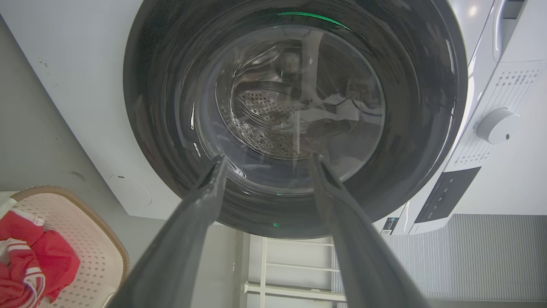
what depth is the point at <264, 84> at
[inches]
I'd say 14.5 inches.

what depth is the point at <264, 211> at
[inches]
I'd say 16.8 inches.

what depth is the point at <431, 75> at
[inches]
I'd say 10.0 inches.

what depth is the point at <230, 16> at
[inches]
I'd say 10.0 inches.

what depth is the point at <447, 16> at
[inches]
I'd say 8.4 inches.

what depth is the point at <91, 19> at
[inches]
I'd say 11.5 inches.

